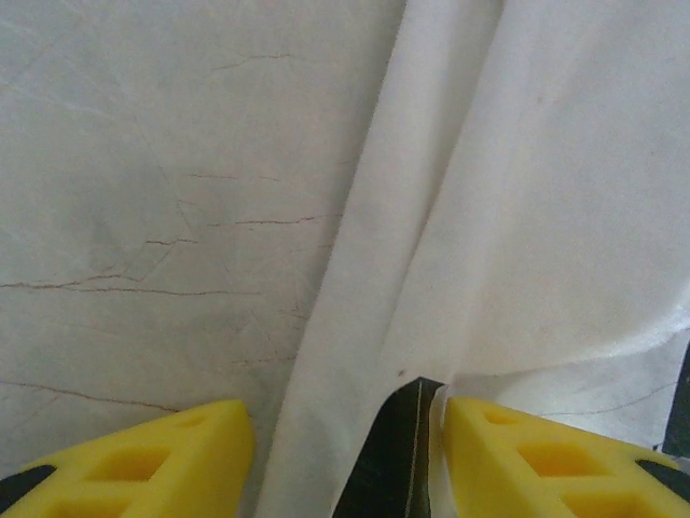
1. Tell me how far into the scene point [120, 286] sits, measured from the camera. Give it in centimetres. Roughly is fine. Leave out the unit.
8
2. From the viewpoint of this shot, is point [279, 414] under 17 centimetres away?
yes
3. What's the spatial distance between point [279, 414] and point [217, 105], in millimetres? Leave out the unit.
66
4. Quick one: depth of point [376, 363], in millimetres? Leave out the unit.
99
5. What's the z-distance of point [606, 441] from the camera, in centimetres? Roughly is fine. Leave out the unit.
7
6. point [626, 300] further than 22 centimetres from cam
no
